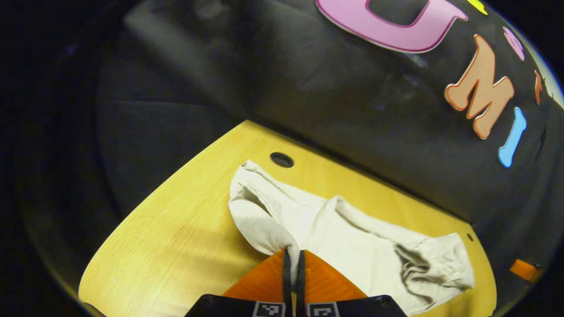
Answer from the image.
cream trousers pixel:
356,244
Euclidean distance the point at 424,58 to the point at 313,311:
0.47 metres
sensor-to-point at 352,67 distance:
0.33 metres
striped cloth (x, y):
striped cloth not visible
